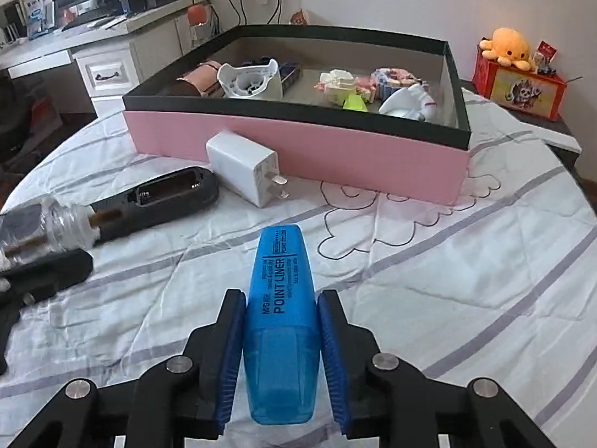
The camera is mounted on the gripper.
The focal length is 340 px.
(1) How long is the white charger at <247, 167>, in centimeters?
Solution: End to end, the white charger at <247, 167> spans about 6.4 cm.
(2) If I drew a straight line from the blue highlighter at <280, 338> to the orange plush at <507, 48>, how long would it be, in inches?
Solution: Going straight from the blue highlighter at <280, 338> to the orange plush at <507, 48> covers 46.8 in.
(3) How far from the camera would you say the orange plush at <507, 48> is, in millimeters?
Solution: In camera coordinates, the orange plush at <507, 48> has a depth of 822 mm.
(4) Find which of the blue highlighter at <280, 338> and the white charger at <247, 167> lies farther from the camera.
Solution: Of the blue highlighter at <280, 338> and the white charger at <247, 167>, the more remote from the camera is the white charger.
